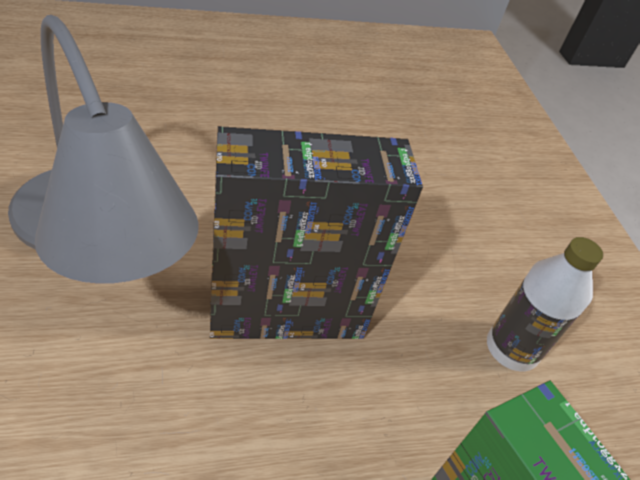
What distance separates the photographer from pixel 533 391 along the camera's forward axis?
0.39 m

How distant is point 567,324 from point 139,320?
417mm

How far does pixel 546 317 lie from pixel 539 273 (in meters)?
0.04

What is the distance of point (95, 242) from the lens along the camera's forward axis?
37.3cm

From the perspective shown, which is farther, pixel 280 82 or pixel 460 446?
pixel 280 82

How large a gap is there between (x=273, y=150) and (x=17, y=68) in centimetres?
56.4

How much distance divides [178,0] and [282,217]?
0.69 meters

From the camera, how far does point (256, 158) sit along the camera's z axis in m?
0.45

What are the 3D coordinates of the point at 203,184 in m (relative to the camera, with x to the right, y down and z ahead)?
(-0.145, -0.069, 0.732)

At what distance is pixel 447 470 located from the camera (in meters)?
0.44

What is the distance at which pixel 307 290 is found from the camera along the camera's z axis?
0.54 metres

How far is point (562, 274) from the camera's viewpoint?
0.53 meters

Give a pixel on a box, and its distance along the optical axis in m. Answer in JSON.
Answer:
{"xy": [306, 231], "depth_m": 0.481}

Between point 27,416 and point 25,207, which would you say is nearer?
point 27,416

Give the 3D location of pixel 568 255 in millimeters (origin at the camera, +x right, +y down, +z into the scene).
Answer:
(221, 14, 524)

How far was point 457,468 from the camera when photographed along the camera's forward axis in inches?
16.84

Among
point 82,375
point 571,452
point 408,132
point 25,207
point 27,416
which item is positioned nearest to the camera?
point 571,452

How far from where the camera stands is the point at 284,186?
441 mm
